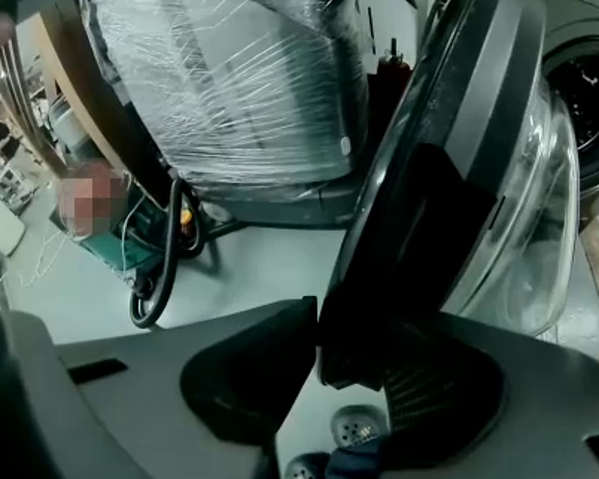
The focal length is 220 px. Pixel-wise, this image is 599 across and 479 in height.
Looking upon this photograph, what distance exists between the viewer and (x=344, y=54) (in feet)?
1.22

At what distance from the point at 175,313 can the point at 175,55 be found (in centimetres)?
80.5

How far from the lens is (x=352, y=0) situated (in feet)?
1.10

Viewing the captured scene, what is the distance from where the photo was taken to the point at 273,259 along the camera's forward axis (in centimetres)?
82.2

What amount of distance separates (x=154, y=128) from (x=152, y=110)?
7.0cm

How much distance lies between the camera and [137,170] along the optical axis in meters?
0.95

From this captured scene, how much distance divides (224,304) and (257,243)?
0.25 m

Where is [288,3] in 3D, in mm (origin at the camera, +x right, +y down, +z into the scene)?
(-43, -417, 276)

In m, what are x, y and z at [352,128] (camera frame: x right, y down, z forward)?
(0.129, -0.280, 0.513)

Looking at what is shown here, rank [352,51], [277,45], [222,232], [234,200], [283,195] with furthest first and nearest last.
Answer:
[222,232] > [234,200] > [283,195] > [352,51] > [277,45]

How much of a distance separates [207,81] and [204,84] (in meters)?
0.01

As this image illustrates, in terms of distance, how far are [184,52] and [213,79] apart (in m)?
0.09

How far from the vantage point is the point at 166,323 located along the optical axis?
0.80m

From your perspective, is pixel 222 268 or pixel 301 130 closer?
pixel 301 130

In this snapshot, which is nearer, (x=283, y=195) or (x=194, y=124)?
(x=194, y=124)

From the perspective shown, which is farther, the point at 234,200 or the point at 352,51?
the point at 234,200

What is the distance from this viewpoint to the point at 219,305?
0.78 meters

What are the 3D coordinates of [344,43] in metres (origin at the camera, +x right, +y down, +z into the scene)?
(0.081, -0.410, 0.357)

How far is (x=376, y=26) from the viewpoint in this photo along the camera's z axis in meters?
0.73

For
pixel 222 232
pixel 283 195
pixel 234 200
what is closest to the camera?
pixel 283 195

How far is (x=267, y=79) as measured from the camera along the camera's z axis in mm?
394

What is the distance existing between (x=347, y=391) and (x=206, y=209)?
0.80 meters

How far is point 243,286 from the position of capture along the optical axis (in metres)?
0.80
